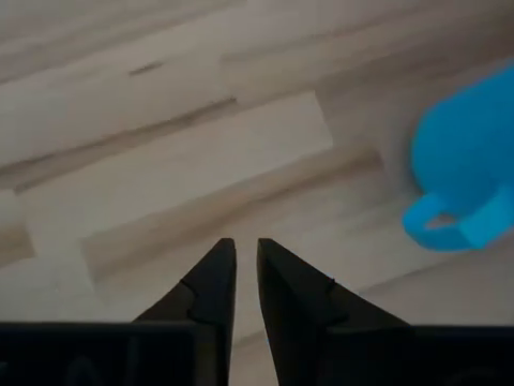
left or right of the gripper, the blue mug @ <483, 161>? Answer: right
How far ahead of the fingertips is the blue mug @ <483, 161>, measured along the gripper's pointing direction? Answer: about 64 mm
